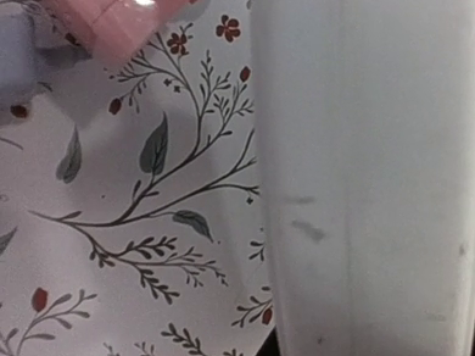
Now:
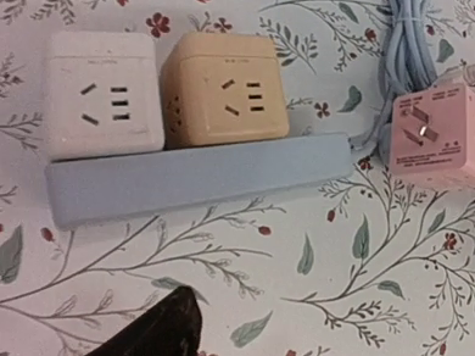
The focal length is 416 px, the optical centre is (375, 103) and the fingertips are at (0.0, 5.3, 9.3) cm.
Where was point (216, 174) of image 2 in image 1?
out of view
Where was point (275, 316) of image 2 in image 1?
[21, 236]
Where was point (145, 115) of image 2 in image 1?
out of view
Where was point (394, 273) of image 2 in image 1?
[199, 202]
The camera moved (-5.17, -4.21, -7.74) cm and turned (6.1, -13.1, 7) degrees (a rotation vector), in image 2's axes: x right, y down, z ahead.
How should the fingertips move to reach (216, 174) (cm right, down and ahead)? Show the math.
Same point in image 1: out of view, so can't triangulate
Depth ~ 18.3 cm
Right of the camera ~ -7.5 cm
Down from the camera ~ 3.3 cm
From the fingertips = (right, down, depth) - fingertips = (-7.5, 3.3, 18.3) - (0.0, 5.3, 9.3) = (-7.5, -2.0, 9.0) cm
Is that point where the fingertips would close? no
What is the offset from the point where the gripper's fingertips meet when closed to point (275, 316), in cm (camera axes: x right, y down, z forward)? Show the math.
Same point in image 1: (21, 236)
Lens distortion: too large to triangulate
Depth ~ 23.0 cm
Right of the camera ~ -6.2 cm
Down from the camera ~ 13.2 cm
From the fingertips = (right, down, depth) - fingertips = (-6.2, 13.2, 23.0) - (0.0, 5.3, 9.3) = (-6.2, 7.9, 13.7) cm
Is that point where the fingertips would close? no
